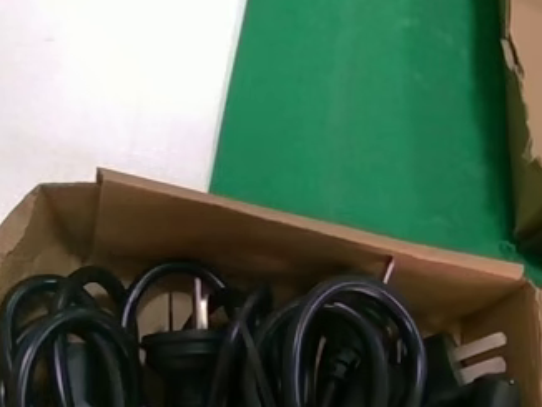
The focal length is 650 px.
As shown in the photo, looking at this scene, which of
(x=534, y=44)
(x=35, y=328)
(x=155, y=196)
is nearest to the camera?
(x=35, y=328)

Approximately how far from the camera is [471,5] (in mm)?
436

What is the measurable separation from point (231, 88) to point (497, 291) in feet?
0.547

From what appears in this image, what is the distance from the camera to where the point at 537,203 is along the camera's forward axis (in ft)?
1.051

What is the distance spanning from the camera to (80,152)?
0.303 meters

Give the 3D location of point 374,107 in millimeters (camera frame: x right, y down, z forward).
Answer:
(57, -52, 366)

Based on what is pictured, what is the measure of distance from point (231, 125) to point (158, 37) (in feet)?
0.207

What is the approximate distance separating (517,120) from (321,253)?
15.8cm

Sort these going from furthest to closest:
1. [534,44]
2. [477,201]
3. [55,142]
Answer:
1. [534,44]
2. [477,201]
3. [55,142]

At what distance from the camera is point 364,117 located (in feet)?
1.183

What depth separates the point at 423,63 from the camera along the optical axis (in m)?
0.395

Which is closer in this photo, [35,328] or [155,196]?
[35,328]

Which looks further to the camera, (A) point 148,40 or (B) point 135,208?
(A) point 148,40

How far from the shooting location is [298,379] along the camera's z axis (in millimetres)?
204

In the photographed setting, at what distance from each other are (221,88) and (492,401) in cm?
20.3

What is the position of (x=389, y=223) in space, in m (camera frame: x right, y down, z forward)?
(0.060, 0.011, 0.331)

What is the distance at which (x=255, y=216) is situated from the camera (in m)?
0.243

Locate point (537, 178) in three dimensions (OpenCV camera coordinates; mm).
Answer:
(130, -12, 319)

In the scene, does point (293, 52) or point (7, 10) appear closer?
point (7, 10)

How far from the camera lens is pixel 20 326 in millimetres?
228

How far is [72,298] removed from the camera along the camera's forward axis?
23.3 cm

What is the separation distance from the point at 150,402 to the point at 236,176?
0.120m
